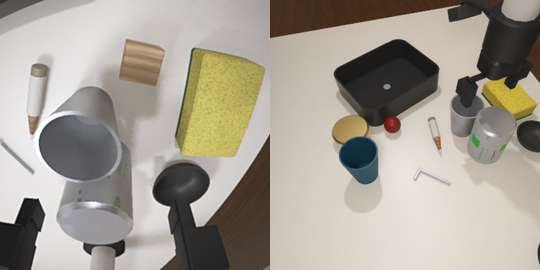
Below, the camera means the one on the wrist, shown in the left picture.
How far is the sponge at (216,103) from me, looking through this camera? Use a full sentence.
Judging by eye, the sponge at (216,103) is 182mm from the camera.

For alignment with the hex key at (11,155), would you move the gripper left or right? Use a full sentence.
To reach the hex key at (11,155), the hand has to go left.

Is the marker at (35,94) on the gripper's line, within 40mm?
nope

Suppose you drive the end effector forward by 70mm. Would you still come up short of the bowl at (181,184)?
yep

